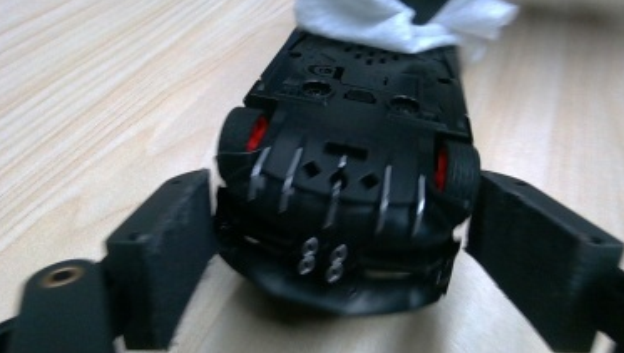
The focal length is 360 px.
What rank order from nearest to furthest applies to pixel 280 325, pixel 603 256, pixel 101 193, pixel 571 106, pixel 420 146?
pixel 603 256, pixel 420 146, pixel 280 325, pixel 101 193, pixel 571 106

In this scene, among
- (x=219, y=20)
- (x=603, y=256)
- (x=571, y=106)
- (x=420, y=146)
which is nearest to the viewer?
(x=603, y=256)

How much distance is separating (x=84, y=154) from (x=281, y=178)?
0.107 meters

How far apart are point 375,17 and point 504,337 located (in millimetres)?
108

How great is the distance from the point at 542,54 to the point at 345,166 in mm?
175

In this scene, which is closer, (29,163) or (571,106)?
(29,163)

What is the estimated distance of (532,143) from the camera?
156 mm

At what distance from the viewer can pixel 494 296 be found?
118 mm

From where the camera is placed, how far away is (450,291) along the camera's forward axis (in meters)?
0.118

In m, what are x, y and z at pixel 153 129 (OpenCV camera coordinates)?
(-0.067, -0.020, 0.151)

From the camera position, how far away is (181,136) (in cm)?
15.0

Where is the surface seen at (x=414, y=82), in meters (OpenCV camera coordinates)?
(0.028, -0.026, 0.101)

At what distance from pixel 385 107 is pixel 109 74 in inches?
5.60

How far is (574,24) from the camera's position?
0.211 m

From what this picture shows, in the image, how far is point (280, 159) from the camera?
80mm

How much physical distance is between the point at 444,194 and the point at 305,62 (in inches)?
2.21

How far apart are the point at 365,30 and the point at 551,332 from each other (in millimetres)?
98

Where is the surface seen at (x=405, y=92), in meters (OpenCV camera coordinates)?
(0.025, -0.022, 0.097)

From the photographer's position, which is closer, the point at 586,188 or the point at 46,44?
the point at 586,188

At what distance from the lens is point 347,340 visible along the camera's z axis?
0.108 m

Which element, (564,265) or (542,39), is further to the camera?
(542,39)

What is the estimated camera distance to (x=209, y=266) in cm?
11.7

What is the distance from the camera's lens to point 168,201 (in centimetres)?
7.5
